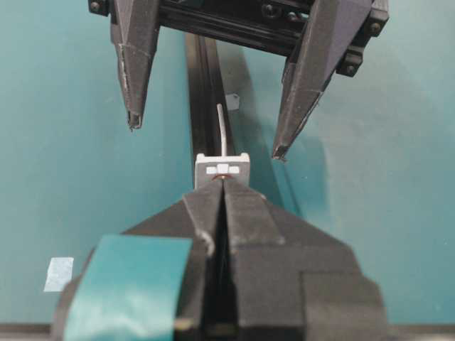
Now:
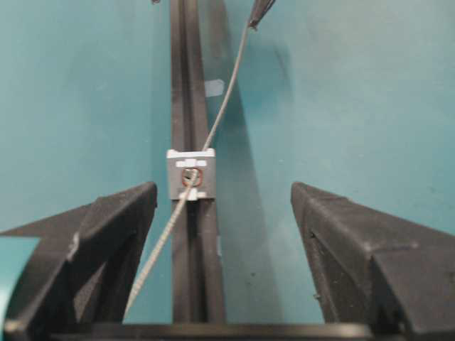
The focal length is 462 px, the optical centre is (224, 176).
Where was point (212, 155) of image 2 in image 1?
[247, 160]
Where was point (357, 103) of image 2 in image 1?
[380, 118]
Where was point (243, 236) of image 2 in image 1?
hidden
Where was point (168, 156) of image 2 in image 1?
[198, 161]
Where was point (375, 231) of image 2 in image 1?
on the gripper
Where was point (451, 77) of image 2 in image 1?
out of view
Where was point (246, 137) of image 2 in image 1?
[267, 152]
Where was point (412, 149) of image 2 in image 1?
[443, 165]
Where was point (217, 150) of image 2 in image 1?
hidden
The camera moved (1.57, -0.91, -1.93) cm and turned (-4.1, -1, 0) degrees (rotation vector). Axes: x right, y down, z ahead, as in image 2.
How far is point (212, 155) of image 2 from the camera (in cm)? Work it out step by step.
In image 1: (247, 160)
Lens distortion: small
Corrected for the turn = (247, 160) rotated by (4.1, 1, 0) degrees = (255, 127)
Disparity in x = 255 - 212 = 43 px
Pixels from centre = 255 - 224 = 31 px
Depth = (focal length * move right - pixels from centre * move ahead) / disparity = (462 * 1.57 - 31 * (-1.93)) / 43 = (725.34 - (-59.83)) / 43 = 785.17 / 43 = 18.3 cm
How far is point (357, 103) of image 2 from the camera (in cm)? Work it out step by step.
In image 1: (380, 118)
Lens distortion: small
Corrected for the turn = (380, 118) rotated by (4.1, 1, 0) degrees = (391, 84)
Disparity in x = 391 - 357 = 34 px
Pixels from centre = 391 - 224 = 167 px
Depth = (focal length * move right - pixels from centre * move ahead) / disparity = (462 * 1.57 - 167 * (-1.93)) / 34 = (725.34 - (-322.31)) / 34 = 1047.65 / 34 = 30.8 cm
